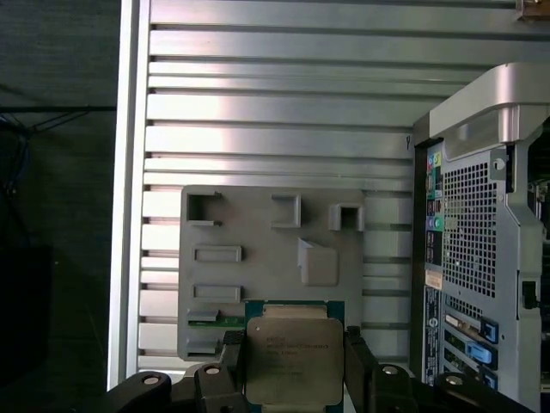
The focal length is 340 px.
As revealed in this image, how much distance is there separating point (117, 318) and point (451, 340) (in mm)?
385

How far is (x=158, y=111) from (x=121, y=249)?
175 mm

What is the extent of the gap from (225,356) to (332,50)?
39.6 centimetres

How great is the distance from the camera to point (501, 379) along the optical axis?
10.13 inches

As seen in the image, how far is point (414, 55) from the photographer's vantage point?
0.418m

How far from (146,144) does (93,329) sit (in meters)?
1.099

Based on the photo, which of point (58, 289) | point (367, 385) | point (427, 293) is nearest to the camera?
point (367, 385)

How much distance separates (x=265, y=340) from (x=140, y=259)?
30.8 centimetres

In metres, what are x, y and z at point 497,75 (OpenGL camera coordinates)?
(0.167, 0.100, -0.252)

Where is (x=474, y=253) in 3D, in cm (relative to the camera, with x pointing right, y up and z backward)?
(17.7, -3.8, -29.7)

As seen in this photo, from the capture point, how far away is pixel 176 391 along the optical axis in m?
0.107

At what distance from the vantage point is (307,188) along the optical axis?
0.409 metres

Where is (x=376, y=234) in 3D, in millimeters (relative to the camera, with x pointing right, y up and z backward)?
(125, -29, -412)

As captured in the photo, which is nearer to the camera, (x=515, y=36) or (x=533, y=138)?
(x=533, y=138)

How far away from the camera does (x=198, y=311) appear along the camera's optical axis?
1.308ft

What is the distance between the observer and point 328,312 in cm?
16.5

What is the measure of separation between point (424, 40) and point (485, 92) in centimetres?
19.8

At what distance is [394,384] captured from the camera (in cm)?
10.3

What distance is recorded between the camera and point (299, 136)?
0.416 m

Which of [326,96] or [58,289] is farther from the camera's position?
[58,289]

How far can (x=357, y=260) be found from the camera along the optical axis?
1.335 feet

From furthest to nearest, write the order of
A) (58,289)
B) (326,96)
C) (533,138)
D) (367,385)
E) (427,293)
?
(58,289), (326,96), (427,293), (533,138), (367,385)
